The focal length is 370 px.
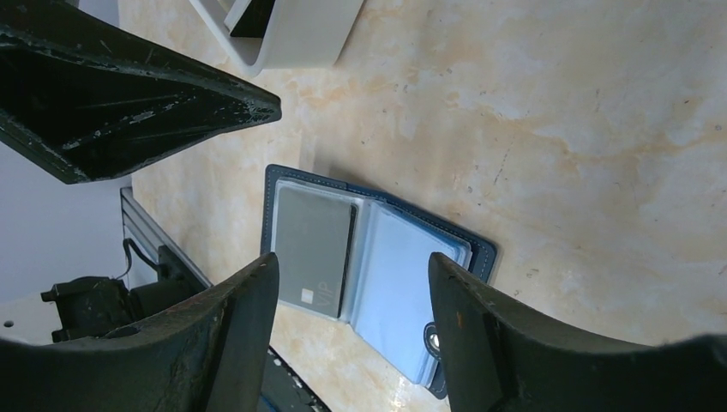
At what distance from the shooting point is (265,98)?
14.8 centimetres

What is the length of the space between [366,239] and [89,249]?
0.668m

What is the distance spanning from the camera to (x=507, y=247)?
0.591 ft

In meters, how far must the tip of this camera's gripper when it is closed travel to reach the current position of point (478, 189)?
0.078

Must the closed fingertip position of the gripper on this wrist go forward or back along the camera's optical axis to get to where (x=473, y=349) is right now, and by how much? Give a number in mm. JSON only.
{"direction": "back", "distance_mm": 58}

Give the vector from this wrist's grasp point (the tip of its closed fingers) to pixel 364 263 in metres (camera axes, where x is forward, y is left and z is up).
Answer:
(0.090, -0.005, -0.015)

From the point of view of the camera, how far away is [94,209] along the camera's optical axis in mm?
653

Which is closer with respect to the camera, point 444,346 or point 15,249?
point 444,346

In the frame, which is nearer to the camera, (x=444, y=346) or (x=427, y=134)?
(x=444, y=346)

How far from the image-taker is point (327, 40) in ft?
0.712

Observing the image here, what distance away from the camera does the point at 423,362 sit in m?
0.213

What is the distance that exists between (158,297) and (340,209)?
1.108 ft

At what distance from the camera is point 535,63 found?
15.8cm

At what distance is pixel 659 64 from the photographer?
0.425 feet

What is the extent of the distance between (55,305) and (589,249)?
1.558ft

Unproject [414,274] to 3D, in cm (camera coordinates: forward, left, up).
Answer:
(20.8, -2.9, -3.7)

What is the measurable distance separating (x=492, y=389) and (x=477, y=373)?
0.010 metres

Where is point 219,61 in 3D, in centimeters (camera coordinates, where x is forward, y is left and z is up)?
(34.8, 13.6, 13.9)

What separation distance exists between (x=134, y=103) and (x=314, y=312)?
18.2 cm

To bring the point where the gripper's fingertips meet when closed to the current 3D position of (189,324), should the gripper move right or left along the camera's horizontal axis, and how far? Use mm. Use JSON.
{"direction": "left", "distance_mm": 32}

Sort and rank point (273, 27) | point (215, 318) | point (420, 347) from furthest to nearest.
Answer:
point (420, 347) > point (273, 27) > point (215, 318)

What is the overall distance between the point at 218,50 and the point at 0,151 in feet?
1.447

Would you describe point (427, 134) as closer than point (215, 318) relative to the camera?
No

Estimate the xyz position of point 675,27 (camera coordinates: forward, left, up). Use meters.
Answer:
(0.126, -0.107, 0.062)

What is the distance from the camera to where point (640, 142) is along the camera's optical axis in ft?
0.449

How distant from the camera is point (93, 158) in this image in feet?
0.453

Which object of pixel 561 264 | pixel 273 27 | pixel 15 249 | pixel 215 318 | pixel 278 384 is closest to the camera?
pixel 215 318
